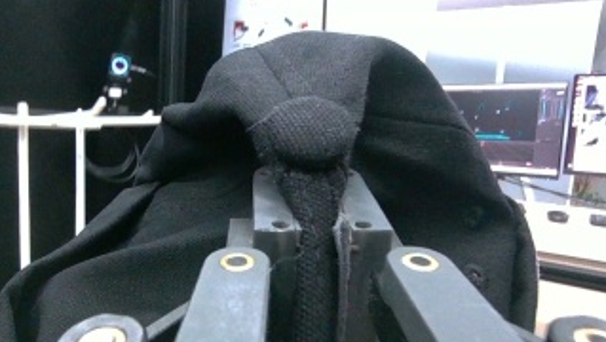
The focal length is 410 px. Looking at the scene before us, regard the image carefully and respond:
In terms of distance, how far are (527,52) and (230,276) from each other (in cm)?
226.8

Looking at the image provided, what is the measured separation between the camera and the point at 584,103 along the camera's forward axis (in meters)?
1.55

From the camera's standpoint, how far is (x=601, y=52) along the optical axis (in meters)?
1.96

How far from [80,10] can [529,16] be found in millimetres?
1922

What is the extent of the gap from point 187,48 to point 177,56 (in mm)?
69

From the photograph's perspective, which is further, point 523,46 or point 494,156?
point 523,46

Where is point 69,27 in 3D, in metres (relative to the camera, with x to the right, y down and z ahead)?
(-0.796, -0.490, 1.335)

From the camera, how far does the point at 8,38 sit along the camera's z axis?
1.16 meters

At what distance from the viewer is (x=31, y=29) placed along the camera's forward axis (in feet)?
3.99

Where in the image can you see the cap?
[321,132]

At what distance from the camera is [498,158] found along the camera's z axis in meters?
1.74

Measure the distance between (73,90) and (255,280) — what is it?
1.55 m

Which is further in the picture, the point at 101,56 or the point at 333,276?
the point at 101,56

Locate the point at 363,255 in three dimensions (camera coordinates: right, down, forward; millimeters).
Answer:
(12, 17, 85)

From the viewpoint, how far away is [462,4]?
205.9 cm

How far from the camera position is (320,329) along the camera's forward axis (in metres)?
0.09

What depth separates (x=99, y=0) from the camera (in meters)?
1.43

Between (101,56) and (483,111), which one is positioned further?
(483,111)
